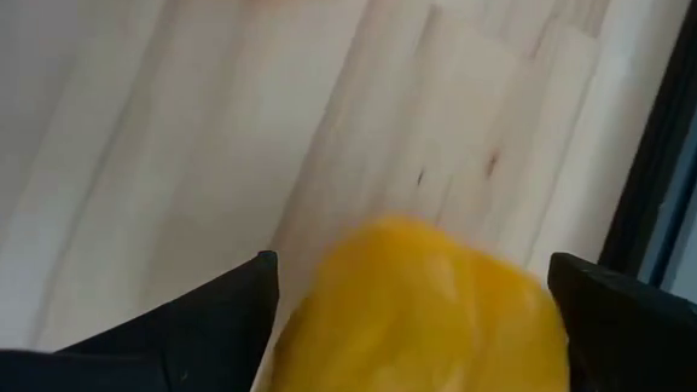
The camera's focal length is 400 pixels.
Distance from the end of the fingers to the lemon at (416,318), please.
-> 1.5cm
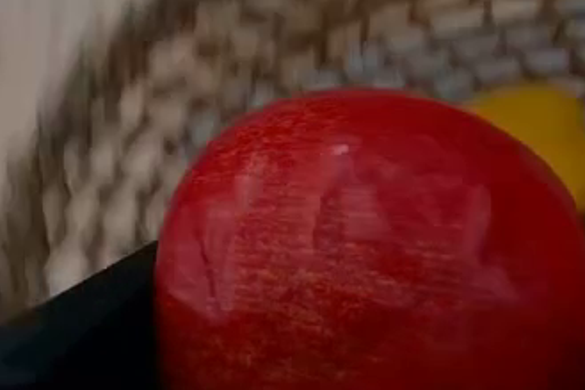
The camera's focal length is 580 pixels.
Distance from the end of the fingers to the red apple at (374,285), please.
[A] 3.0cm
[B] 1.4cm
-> A
